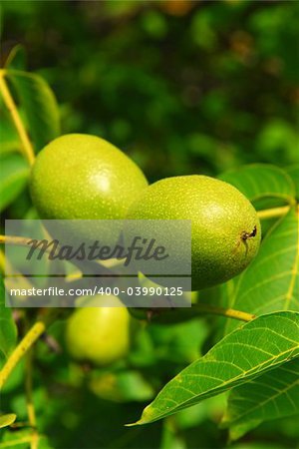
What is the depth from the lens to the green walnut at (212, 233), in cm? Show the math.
Edge pixels: (158, 181), (239, 273)
Actual size across the view: about 4.2 cm
Size in pixels = sqrt((239 - 158)^2 + (273 - 181)^2) = 123 px
Focal length: about 1040 px
Distance from the camera = focal length * actual size / size in pixels = 1040 * 4.2 / 123 = 35.5 cm
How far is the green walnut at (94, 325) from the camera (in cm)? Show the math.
Edge pixels: (97, 295), (97, 364)
Actual size across the view: about 3.1 cm
Size in pixels = 364 - 295 = 69 px
Distance from the camera = focal length * actual size / size in pixels = 1040 * 3.1 / 69 = 46.7 cm
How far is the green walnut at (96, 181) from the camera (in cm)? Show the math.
Edge pixels: (30, 180), (147, 180)
Actual size across the view: about 4.4 cm
Size in pixels = 147 - 30 = 117 px
Distance from the camera = focal length * actual size / size in pixels = 1040 * 4.4 / 117 = 39.1 cm
